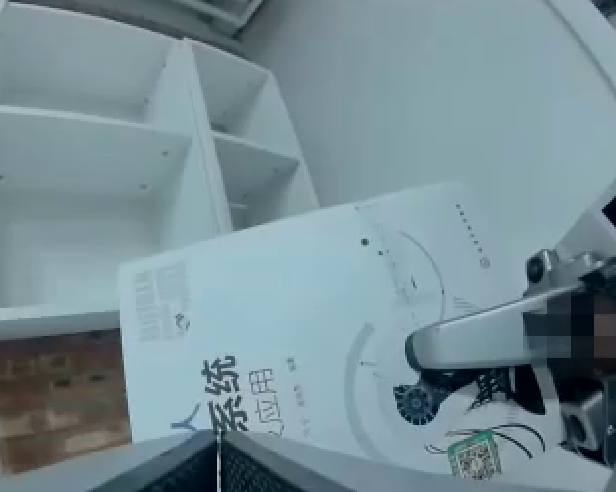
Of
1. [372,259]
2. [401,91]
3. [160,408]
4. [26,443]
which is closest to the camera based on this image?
[160,408]

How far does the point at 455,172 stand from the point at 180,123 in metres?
0.753

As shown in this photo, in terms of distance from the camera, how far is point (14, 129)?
31.7 cm

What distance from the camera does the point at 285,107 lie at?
806 millimetres

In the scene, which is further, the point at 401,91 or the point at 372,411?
the point at 401,91

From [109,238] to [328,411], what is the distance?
2.021 ft

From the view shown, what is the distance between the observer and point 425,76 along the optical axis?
0.911 meters

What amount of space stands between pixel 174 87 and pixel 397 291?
2.198 feet

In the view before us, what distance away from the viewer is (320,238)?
0.674 feet

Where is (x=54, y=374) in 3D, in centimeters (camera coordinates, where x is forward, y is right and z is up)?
(42.4, -50.5, -25.9)

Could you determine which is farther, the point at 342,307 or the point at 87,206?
the point at 87,206

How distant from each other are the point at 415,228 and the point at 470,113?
2.715 feet

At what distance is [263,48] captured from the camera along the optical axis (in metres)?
1.344

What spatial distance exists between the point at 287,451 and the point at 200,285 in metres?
0.125

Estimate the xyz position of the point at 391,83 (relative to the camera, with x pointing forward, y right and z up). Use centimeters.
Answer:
(98.0, 29.4, 53.1)

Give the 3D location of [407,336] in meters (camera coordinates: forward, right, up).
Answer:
(0.183, 0.063, -0.054)

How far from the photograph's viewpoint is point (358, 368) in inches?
6.77

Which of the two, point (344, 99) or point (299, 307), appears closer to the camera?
point (299, 307)

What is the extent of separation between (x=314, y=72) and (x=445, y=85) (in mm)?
518

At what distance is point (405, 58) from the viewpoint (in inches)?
37.06

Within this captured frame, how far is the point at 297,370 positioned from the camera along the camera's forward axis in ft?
0.552

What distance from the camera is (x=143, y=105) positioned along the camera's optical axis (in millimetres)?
726

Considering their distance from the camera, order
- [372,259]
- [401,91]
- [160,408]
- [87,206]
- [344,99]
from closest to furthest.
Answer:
[160,408]
[372,259]
[87,206]
[401,91]
[344,99]
